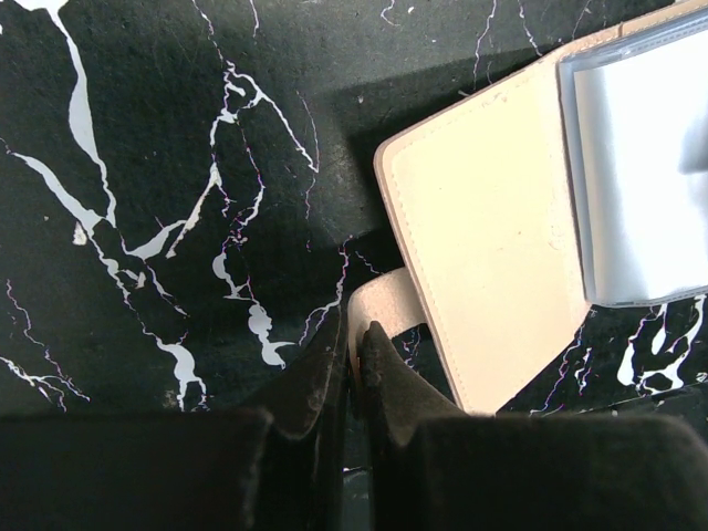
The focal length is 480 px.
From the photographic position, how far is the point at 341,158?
0.520 ft

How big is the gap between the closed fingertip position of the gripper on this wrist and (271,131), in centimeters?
6.7

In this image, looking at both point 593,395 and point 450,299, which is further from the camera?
point 593,395

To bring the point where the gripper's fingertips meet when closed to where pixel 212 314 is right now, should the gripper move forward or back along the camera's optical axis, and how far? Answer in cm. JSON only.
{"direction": "forward", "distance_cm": 2.7}

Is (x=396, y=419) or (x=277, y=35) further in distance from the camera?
(x=277, y=35)

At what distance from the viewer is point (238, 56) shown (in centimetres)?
14.0

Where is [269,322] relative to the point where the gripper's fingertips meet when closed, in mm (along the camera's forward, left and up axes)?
(32, 32, -2)

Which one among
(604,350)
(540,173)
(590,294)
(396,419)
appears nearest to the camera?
(396,419)

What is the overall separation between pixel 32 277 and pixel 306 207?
9.4 centimetres

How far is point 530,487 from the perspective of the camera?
3.0 cm

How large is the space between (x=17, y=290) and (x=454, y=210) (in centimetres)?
14.6

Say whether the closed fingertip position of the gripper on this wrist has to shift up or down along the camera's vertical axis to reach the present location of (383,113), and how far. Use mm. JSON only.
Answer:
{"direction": "up", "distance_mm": 68}

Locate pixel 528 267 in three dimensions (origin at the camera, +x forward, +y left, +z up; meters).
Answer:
(0.164, -0.060, -0.001)

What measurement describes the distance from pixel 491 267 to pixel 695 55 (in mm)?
89

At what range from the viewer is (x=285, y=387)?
3.55 inches

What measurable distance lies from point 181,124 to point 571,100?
12.2cm

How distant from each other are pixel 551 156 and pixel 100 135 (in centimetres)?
14.1

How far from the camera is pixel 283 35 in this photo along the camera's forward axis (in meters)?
0.140

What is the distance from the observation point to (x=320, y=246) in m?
0.171

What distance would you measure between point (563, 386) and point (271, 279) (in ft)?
0.486

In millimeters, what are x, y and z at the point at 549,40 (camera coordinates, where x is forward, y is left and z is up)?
(153, -63, 73)

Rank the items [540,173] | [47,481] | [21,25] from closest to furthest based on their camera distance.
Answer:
1. [47,481]
2. [21,25]
3. [540,173]

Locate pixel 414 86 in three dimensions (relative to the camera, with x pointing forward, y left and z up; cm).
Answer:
(15.2, -1.9, 5.7)

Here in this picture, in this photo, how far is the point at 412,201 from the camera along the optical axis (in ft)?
0.465

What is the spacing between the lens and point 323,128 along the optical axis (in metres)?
0.153

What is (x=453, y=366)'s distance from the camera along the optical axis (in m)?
0.157

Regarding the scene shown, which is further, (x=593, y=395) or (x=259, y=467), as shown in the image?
(x=593, y=395)
